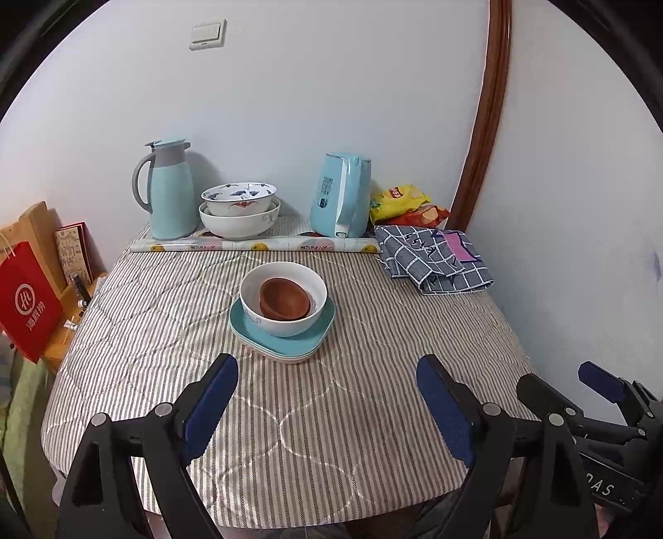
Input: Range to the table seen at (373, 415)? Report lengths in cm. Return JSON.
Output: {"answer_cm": 30.1}
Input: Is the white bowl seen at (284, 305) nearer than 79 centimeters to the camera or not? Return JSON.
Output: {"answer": true}
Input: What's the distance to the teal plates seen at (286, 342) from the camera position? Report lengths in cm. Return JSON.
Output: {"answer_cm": 34.6}
